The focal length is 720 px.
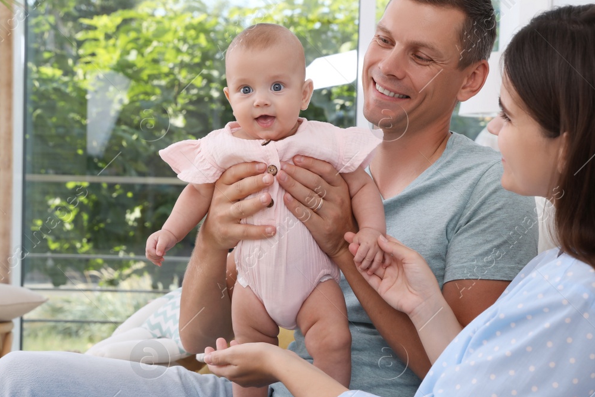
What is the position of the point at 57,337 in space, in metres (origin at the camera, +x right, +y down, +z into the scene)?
(-1.20, 0.69, 3.52)

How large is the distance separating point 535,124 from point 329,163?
476mm

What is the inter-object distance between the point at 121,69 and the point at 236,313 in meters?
2.41

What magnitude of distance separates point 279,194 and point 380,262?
234 mm

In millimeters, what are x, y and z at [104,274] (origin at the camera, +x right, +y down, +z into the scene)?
(-960, 376, 3537)

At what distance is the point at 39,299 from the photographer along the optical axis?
283 centimetres

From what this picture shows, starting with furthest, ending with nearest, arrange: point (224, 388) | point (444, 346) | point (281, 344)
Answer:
point (281, 344), point (224, 388), point (444, 346)

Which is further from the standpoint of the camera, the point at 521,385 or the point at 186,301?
the point at 186,301

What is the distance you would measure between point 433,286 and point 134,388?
581 millimetres

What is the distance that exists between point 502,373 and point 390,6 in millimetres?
837

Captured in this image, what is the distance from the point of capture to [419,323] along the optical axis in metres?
1.17

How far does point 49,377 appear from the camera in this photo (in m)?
1.24

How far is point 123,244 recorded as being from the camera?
11.6ft

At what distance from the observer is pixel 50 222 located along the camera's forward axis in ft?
11.6

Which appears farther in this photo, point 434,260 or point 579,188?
point 434,260

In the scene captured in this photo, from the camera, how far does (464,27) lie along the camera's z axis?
1.38 meters

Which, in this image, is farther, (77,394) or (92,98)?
(92,98)

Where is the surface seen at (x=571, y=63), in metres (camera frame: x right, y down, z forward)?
(0.34, -0.17, 0.92)

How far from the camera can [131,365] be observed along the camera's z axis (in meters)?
1.35

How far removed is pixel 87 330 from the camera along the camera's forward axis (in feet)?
11.6

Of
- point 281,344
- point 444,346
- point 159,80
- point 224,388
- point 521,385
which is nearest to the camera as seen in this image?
point 521,385

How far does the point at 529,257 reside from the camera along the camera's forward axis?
124cm

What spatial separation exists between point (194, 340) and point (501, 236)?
670 mm
